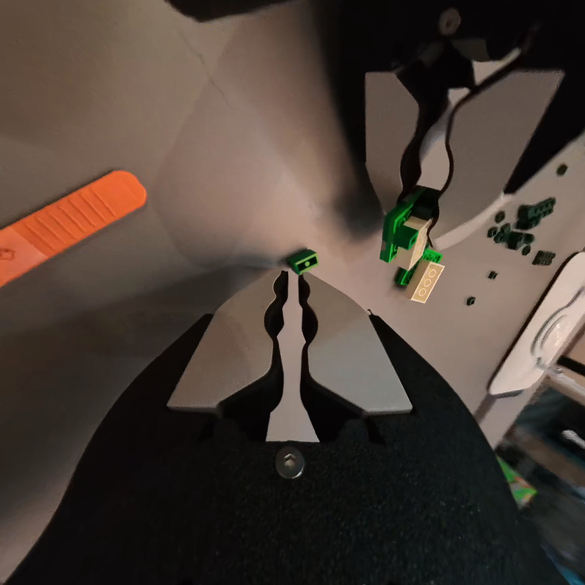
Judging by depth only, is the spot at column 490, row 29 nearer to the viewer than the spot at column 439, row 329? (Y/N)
Y
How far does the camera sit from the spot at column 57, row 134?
That's 9.3 cm.
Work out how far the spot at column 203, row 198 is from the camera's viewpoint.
The depth is 12.2 cm.
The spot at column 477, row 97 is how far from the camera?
The camera is 8.5 cm from the spot at column 477, row 97.
